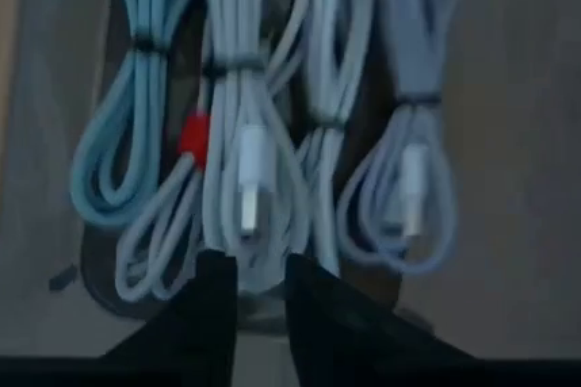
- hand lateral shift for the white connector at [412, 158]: right: 52 mm
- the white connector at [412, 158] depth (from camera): 147 mm
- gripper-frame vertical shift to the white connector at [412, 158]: up: 19 mm
